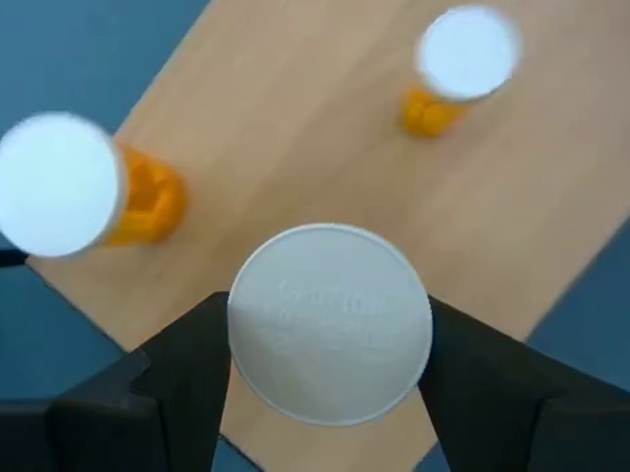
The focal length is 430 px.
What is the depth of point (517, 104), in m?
0.189
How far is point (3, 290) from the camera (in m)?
0.301
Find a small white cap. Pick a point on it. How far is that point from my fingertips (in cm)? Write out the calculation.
Where the fingertips would meet: pixel (321, 312), depth ≈ 11.0 cm
Small white cap: pixel (328, 307), depth ≈ 9.0 cm
Ahead = object depth - fingertip depth = 9.0 - 11.0 = -2.0 cm
Right of the fingertips ≈ 0.0 cm
Down from the fingertips ≈ -0.4 cm
Straight-line distance = √(ahead² + right² + down²) = √((-2.0)² + 0.0² + (-0.4)²) = 2.0 cm
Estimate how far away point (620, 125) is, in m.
0.185
